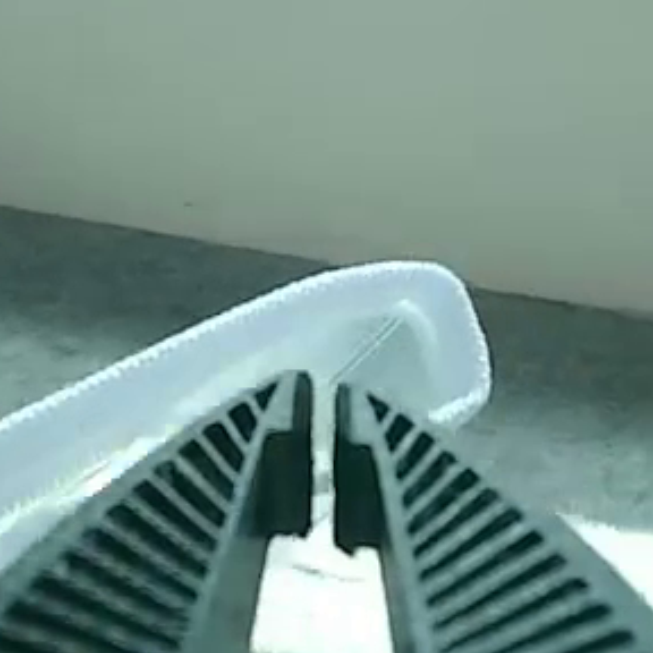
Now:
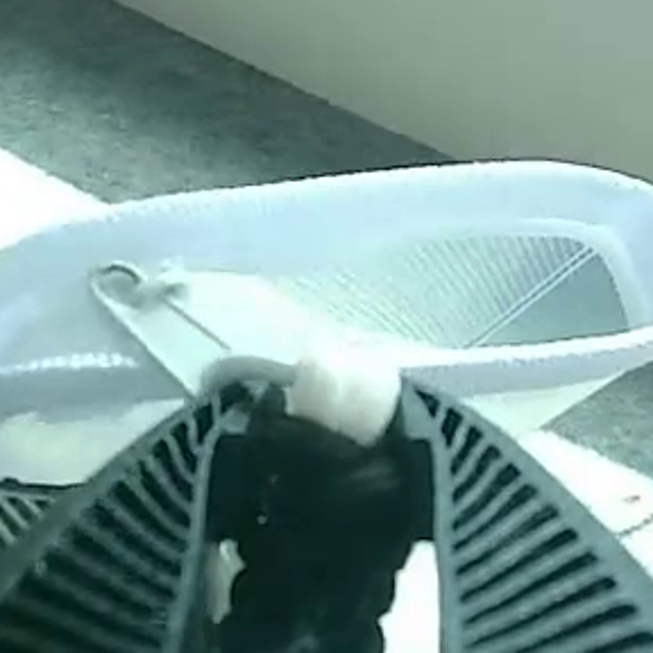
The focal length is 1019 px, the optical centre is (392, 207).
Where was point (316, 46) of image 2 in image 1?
[20, 164]
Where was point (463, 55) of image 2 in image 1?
[172, 136]
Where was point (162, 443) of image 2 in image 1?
on the gripper
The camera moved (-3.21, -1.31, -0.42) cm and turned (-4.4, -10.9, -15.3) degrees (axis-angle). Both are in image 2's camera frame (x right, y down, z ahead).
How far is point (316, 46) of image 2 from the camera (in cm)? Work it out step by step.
Same point in image 1: (20, 164)
Lens distortion: small
Corrected for the turn = (20, 164) rotated by (4.4, 10.9, 15.3) degrees = (257, 22)
Disparity in x = 257 - 316 = -59 px
Pixels from centre = 257 - 392 = -135 px
Depth = (focal length × move right - pixels from centre × move ahead) / disparity = (1019 × (-3.21) - (-135) × (-0.42)) / (-59) = (-3270.99 - 56.7) / (-59) = -3327.69 / (-59) = 56.4 cm
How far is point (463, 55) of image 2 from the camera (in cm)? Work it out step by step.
Same point in image 1: (172, 136)
Lens distortion: small
Corrected for the turn = (172, 136) rotated by (4.4, 10.9, 15.3) degrees = (402, 30)
Disparity in x = 402 - 463 = -61 px
Pixels from centre = 402 - 392 = 10 px
Depth = (focal length × move right - pixels from centre × move ahead) / disparity = (1019 × (-3.21) - 10 × (-0.42)) / (-61) = (-3270.99 - (-4.2)) / (-61) = -3266.79 / (-61) = 53.6 cm
